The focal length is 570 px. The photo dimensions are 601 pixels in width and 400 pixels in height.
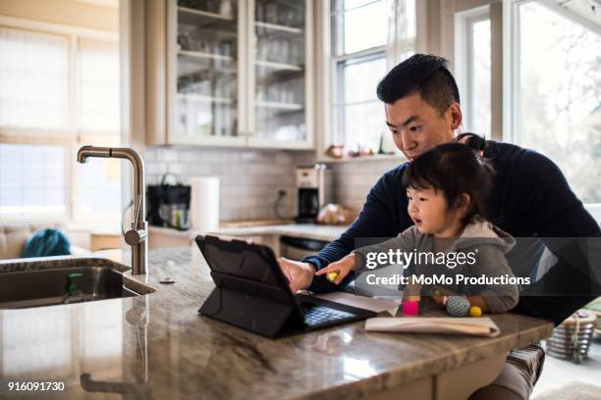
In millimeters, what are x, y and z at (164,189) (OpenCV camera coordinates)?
(-942, -71, 3916)

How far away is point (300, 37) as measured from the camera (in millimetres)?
4391

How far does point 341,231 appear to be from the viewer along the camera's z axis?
3.54 metres

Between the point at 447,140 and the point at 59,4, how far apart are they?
5.74 metres

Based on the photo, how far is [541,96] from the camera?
314 centimetres

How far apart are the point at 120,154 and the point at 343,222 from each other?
2525mm

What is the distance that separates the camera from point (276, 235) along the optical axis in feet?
12.6

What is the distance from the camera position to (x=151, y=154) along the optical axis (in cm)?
399

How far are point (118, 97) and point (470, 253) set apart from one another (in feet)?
19.6

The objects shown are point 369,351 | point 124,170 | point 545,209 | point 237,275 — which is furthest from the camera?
point 124,170

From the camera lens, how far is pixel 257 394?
2.37 ft

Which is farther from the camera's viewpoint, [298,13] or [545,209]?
[298,13]

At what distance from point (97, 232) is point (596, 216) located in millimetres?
4442

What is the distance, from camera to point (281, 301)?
3.32 feet

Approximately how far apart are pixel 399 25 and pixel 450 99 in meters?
2.25

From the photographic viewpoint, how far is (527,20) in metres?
3.10

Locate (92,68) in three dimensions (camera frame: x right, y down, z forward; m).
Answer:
(-2.34, -1.49, 6.37)

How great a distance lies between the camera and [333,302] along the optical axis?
124 centimetres

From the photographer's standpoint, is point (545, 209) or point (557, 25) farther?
point (557, 25)

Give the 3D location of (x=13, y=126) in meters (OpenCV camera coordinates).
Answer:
(-2.93, -0.75, 5.77)

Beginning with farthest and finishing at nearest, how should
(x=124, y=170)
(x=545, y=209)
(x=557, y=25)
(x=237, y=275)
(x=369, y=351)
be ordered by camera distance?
1. (x=124, y=170)
2. (x=557, y=25)
3. (x=545, y=209)
4. (x=237, y=275)
5. (x=369, y=351)

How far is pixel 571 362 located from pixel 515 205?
2498 millimetres
